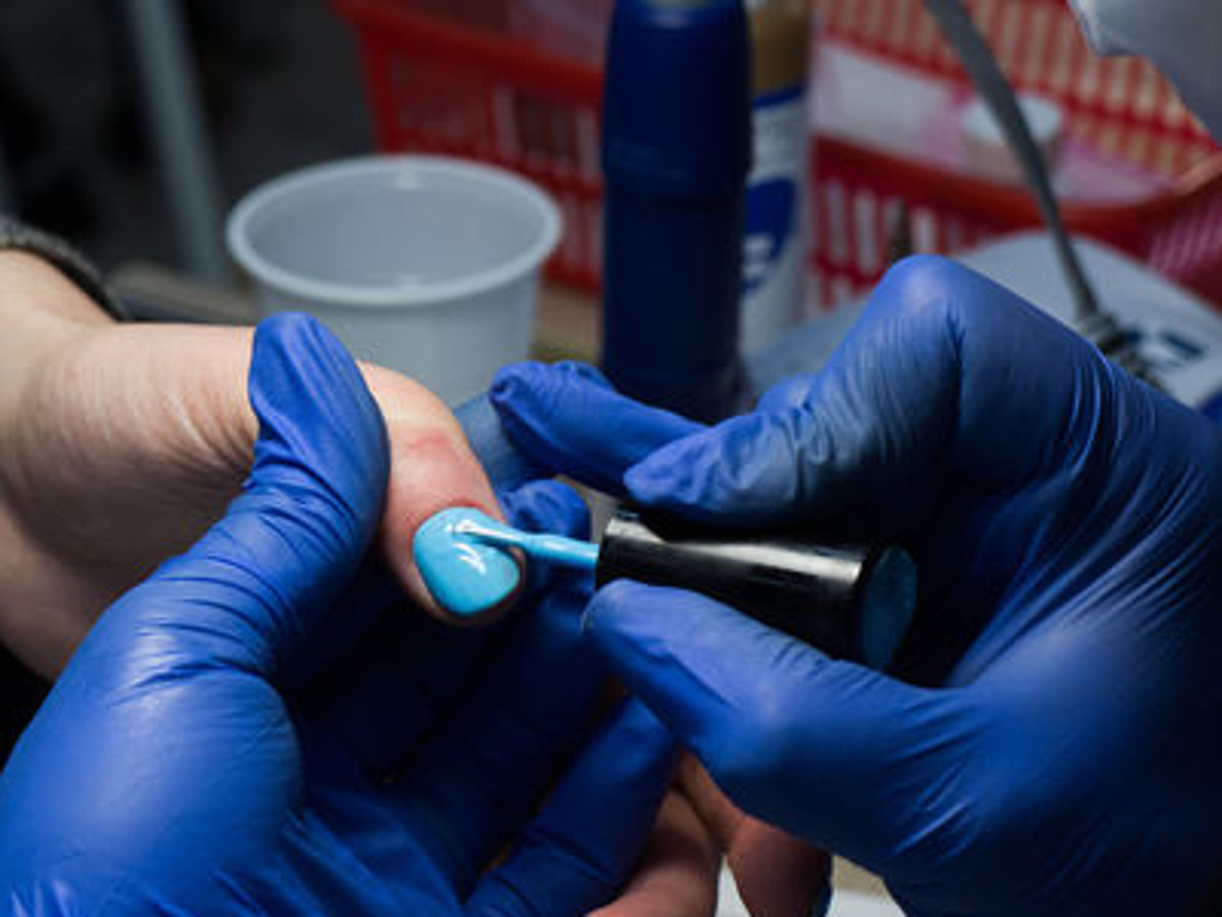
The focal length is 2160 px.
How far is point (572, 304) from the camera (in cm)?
54.4
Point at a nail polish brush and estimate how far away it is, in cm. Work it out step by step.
Pixel: (695, 557)
Edge pixels: (413, 545), (908, 600)
Apparent size = sqrt((908 - 413)^2 + (600 - 545)^2) = 498 px
True size: about 7.2 cm
Depth = focal length * true size / apparent size = 2160 * 7.2 / 498 = 31.2 cm
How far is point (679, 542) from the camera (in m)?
0.317
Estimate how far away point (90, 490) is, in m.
0.378
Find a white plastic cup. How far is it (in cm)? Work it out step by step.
Pixel: (404, 261)
Edge pixels: (230, 221), (536, 291)
Apparent size = sqrt((536 - 230)^2 + (291 - 221)^2) = 314 px
True size: about 6.9 cm
Depth = focal length * true size / apparent size = 2160 * 6.9 / 314 = 47.5 cm
